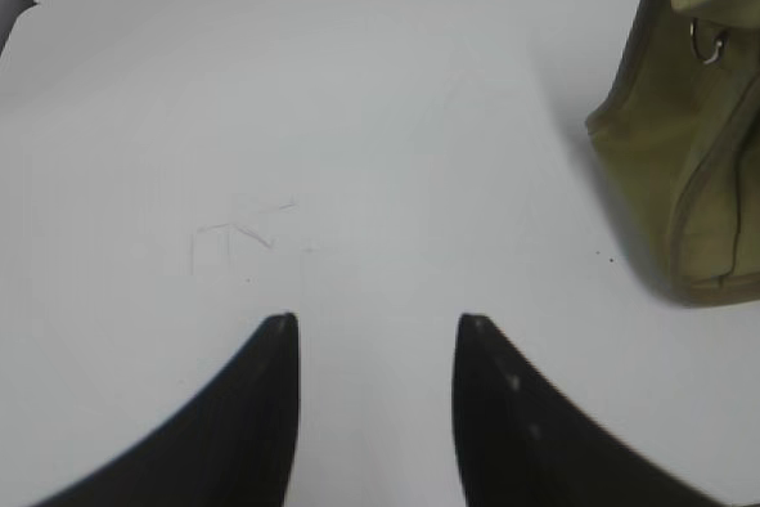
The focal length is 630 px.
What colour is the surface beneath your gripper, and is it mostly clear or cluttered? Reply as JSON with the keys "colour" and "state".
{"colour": "white", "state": "mostly clear"}
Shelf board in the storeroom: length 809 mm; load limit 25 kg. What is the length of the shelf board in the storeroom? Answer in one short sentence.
The shelf board is 809 mm long.
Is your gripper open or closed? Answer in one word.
Open
Left or right: which way must the jaws travel to line up with the bag at (701, 151)?
For the bag at (701, 151), it's right.
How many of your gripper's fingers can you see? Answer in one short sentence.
I can see two gripper fingers.
